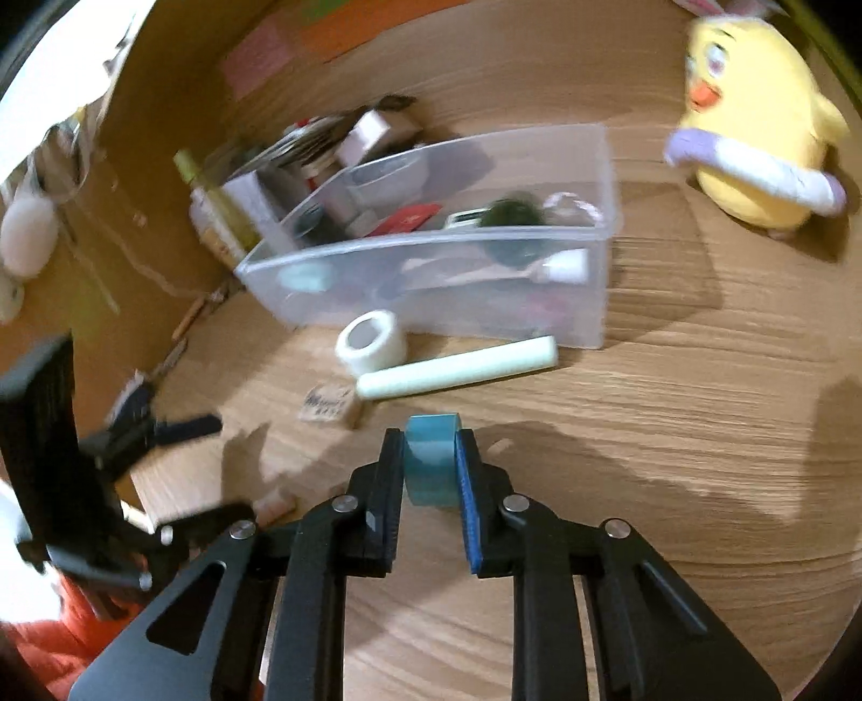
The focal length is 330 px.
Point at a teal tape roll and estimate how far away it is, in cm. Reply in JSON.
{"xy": [431, 459], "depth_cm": 11.1}
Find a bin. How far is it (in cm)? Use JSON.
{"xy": [592, 301], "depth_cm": 13.1}
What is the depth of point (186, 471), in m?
0.221
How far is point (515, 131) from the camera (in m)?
0.205
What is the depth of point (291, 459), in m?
0.187
